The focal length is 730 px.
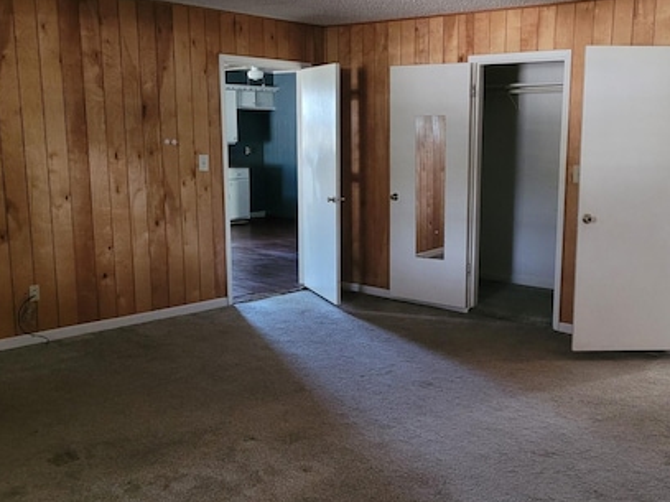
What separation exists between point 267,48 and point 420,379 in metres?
3.26

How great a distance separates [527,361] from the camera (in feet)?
14.9

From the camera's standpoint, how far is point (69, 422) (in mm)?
3724

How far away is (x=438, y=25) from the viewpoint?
18.9 feet

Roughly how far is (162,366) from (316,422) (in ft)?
4.43

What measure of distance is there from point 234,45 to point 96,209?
1.70 m

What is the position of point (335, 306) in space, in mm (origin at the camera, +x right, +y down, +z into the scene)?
(7, 463, 6068)

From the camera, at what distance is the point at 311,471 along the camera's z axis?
10.1ft

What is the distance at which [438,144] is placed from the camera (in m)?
6.04

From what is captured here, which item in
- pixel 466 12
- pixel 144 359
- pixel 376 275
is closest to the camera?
pixel 144 359

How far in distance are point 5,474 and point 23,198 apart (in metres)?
2.25

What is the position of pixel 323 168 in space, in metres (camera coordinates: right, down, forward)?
(-0.09, -0.69, 6.21)

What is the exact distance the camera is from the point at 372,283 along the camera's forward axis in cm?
657

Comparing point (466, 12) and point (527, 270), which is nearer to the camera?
point (466, 12)

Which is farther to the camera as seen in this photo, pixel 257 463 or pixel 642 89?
pixel 642 89

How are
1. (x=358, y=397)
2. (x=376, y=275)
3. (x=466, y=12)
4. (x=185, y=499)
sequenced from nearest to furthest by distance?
(x=185, y=499) → (x=358, y=397) → (x=466, y=12) → (x=376, y=275)

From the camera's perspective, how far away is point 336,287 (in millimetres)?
6084

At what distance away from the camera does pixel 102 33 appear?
17.0 ft

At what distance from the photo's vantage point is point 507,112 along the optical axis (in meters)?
6.76

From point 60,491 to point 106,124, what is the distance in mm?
2941

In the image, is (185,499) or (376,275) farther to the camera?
(376,275)

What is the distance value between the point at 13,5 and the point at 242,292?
282cm

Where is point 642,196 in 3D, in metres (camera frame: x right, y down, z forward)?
(1.95, -0.35, 4.50)
